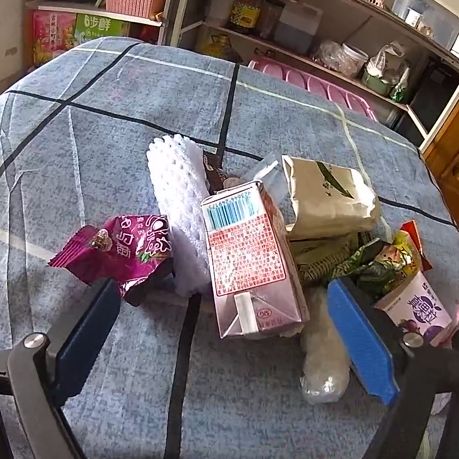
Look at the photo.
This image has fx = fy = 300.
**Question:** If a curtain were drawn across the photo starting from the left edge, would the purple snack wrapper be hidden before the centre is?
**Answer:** yes

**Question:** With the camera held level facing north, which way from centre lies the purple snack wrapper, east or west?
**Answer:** west

